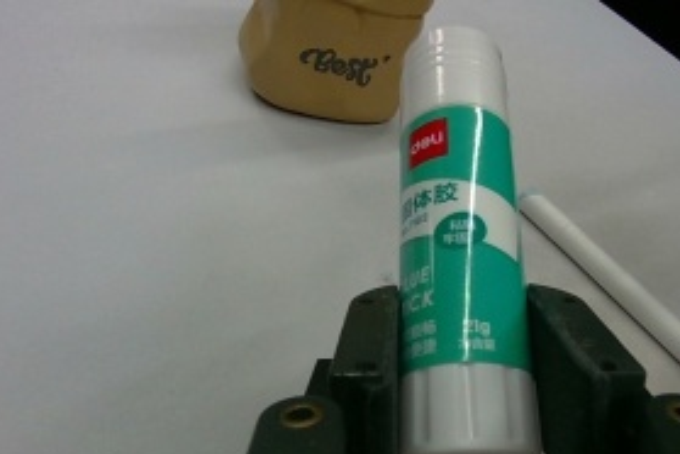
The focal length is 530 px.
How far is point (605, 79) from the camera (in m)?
0.416
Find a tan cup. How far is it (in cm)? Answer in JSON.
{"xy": [322, 47], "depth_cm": 22.8}
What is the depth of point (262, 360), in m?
0.168
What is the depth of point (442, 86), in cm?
9.9
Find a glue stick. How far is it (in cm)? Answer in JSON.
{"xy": [471, 433], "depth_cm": 7.4}
